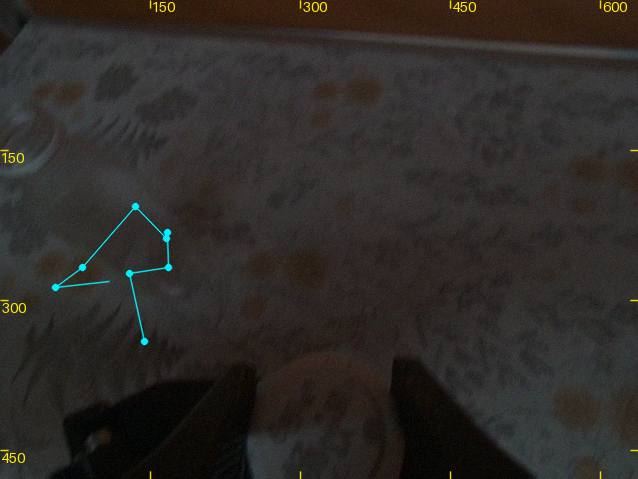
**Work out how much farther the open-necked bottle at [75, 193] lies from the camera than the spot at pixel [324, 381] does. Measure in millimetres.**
168 millimeters.

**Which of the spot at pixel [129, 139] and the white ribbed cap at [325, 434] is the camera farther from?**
The spot at pixel [129, 139].

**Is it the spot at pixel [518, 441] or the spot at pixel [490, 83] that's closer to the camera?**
The spot at pixel [518, 441].

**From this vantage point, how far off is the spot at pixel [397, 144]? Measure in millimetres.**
419 millimeters.

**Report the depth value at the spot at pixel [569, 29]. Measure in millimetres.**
449 millimeters.

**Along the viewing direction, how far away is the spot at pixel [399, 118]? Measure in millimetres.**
432 millimeters.

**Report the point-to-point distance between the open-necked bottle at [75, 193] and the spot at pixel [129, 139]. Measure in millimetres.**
248 millimeters.

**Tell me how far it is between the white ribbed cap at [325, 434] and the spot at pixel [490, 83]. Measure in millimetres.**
441 millimeters.

